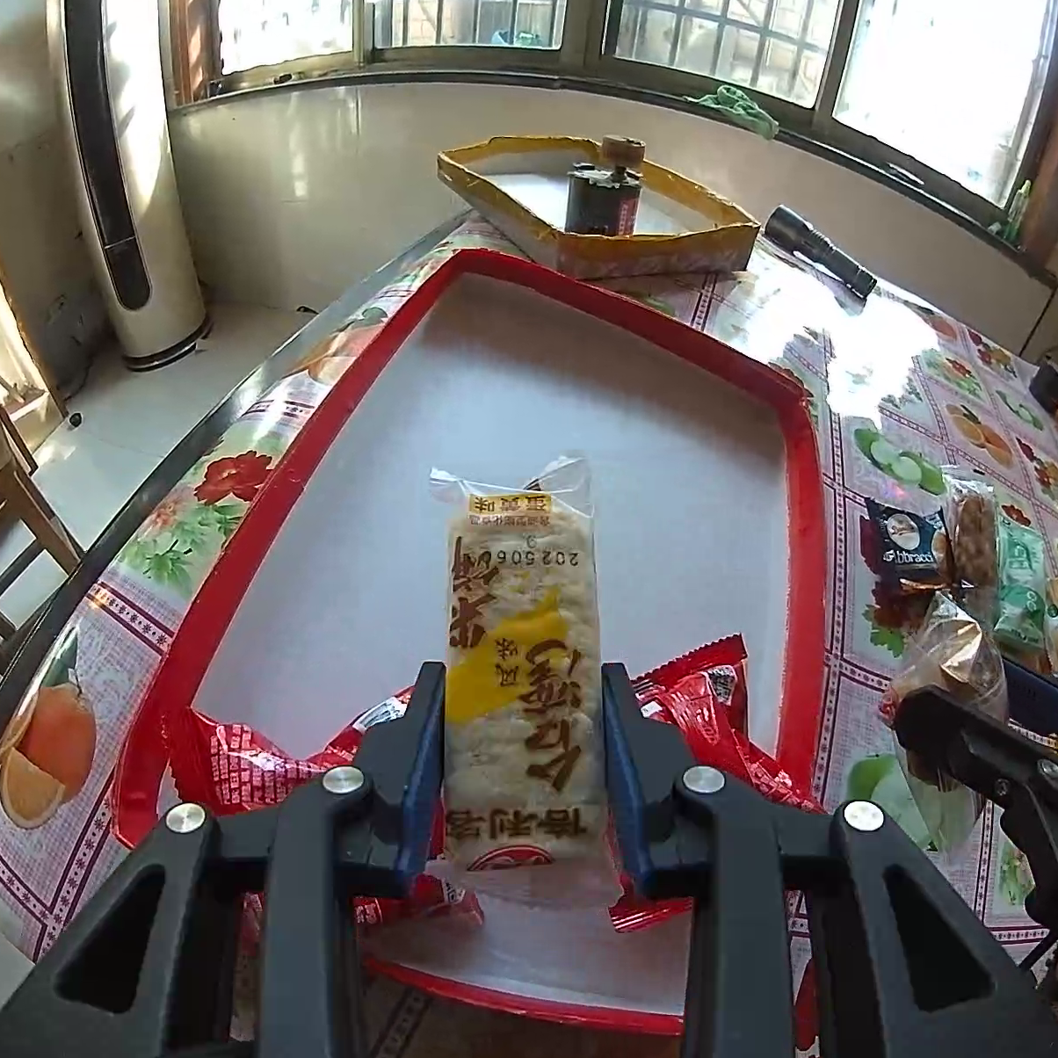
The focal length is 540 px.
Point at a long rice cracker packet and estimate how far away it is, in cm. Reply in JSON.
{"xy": [522, 764], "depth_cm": 9.7}
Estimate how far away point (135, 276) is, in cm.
124.1
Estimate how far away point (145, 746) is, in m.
0.12
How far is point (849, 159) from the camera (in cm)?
83.9
